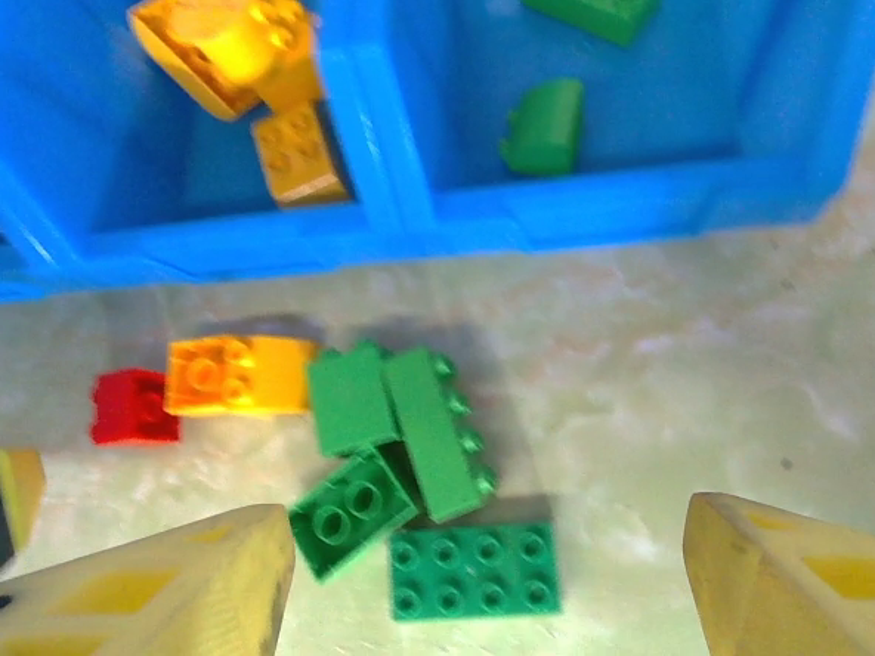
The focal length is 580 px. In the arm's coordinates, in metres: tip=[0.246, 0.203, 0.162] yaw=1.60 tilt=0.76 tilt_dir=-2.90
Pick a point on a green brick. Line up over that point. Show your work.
Green brick: at (491, 571)
Spot straight below the gripper: (564, 499)
Offset right in the image ≈ -0.027 m
Offset up in the image ≈ -0.023 m
Image right, in the arm's axes = (cos(yaw), sin(yaw)) = (cos(1.60), sin(1.60)) = (-0.029, 1.000)
Image up, in the arm's axes = (-sin(yaw), cos(yaw)) = (-1.000, -0.029)
Move = offset right × image right + offset up × image up = -0.027 × (-0.029, 1.000) + (-0.023) × (-1.000, -0.029) = (0.024, -0.026) m
Goal = tip + move = (0.246, 0.203) + (0.024, -0.026) = (0.270, 0.177) m
Length of the move = √(0.024² + (-0.026)²) = 0.035 m
Already lined up (within 0.02 m)? 0.035 ≥ 0.02, so no
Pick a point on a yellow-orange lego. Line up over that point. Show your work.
Yellow-orange lego: at (218, 374)
Spot straight below the gripper: (564, 499)
Offset right in the image ≈ -0.146 m
Offset up in the image ≈ 0.056 m
Image right, in the arm's axes = (cos(yaw), sin(yaw)) = (cos(1.60), sin(1.60)) = (-0.029, 1.000)
Image up, in the arm's axes = (-sin(yaw), cos(yaw)) = (-1.000, -0.029)
Move = offset right × image right + offset up × image up = -0.146 × (-0.029, 1.000) + 0.056 × (-1.000, -0.029) = (-0.052, -0.148) m
Goal = tip + move = (0.246, 0.203) + (-0.052, -0.148) = (0.194, 0.055) m
Length of the move = √((-0.052)² + (-0.148)²) = 0.157 m
Already lined up (within 0.02 m)? 0.157 ≥ 0.02, so no
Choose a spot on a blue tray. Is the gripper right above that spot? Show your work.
Blue tray: at (724, 120)
Spot straight below the gripper: (564, 499)
Offset right in the image ≈ 0.084 m
Offset up in the image ≈ 0.161 m
Image right, in the arm's axes = (cos(yaw), sin(yaw)) = (cos(1.60), sin(1.60)) = (-0.029, 1.000)
Image up, in the arm's axes = (-sin(yaw), cos(yaw)) = (-1.000, -0.029)
Move = offset right × image right + offset up × image up = 0.084 × (-0.029, 1.000) + 0.161 × (-1.000, -0.029) = (-0.163, 0.079) m
Goal = tip + move = (0.246, 0.203) + (-0.163, 0.079) = (0.083, 0.282) m
Length of the move = √((-0.163)² + 0.079²) = 0.181 m
Lined up (within 0.02 m)? 0.181 ≥ 0.02, so no
